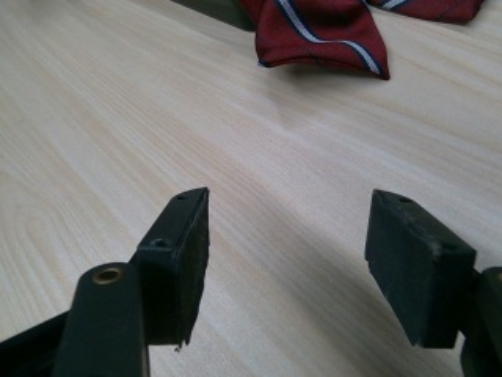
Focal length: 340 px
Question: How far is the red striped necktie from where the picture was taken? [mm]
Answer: I'd say 165 mm.

